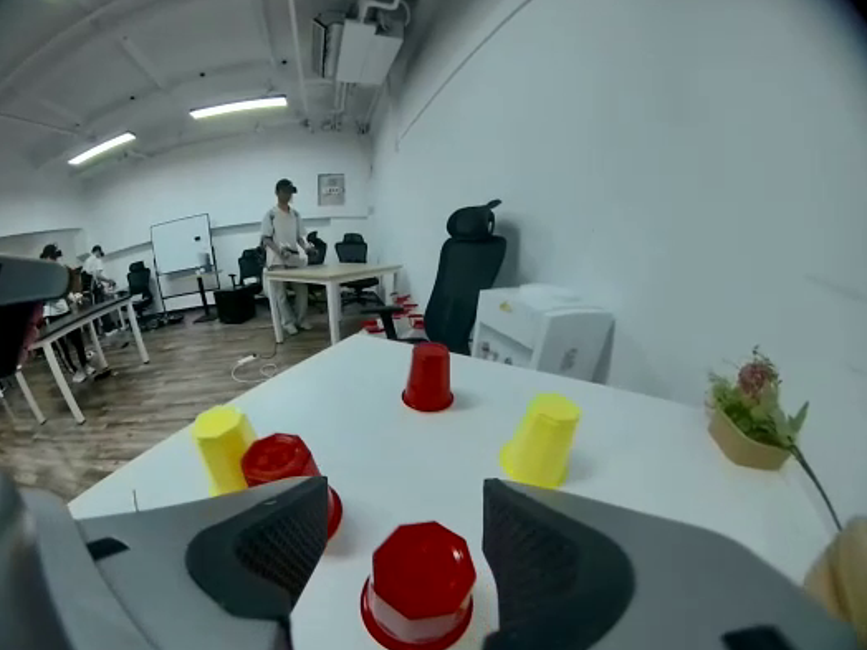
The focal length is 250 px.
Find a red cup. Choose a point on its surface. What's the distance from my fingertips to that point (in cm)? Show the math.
Where the fingertips would meet: at (389, 474), depth: about 10.7 cm
Red cup: at (427, 377), depth: about 31.4 cm
Ahead = object depth - fingertip depth = 31.4 - 10.7 = 20.7 cm
Right of the fingertips: about 3.6 cm
Down from the fingertips: about -2.7 cm
Straight-line distance = sqrt(ahead^2 + right^2 + down^2) = sqrt(20.7^2 + 3.6^2 + (-2.7)^2) = 21.2 cm
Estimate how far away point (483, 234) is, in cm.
90.4
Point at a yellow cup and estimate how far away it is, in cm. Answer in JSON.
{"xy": [222, 442], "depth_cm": 16.3}
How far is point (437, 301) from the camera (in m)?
1.25
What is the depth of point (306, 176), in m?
3.58
